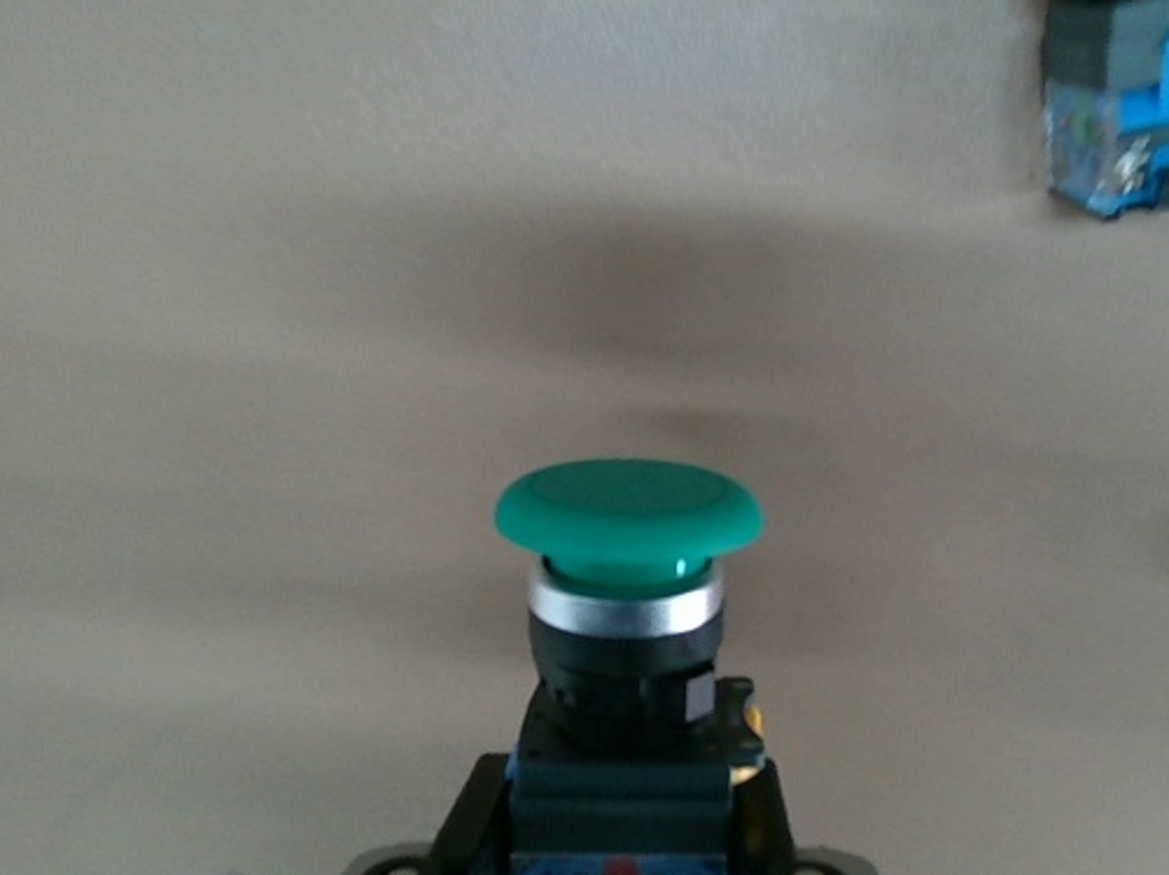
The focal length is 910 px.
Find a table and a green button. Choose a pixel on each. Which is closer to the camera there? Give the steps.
Table: at (1060, 691), depth ≈ 26.3 cm
Green button: at (628, 516), depth ≈ 13.5 cm
Depths: 13.5 < 26.3
Answer: green button
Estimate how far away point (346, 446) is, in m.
0.234
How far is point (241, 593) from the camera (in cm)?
25.2
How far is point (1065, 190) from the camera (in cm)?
19.8
